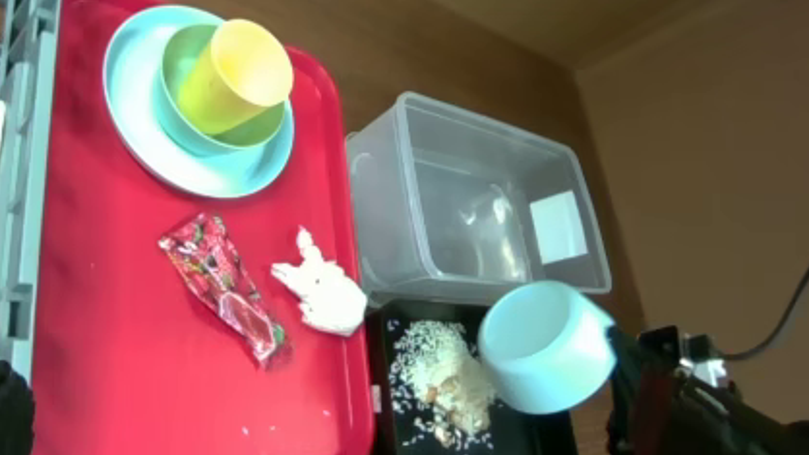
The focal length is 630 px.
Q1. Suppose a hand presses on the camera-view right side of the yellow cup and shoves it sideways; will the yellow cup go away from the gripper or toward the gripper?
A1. away from the gripper

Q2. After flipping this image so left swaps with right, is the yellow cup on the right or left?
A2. right

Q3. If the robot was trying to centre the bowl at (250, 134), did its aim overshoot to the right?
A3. yes

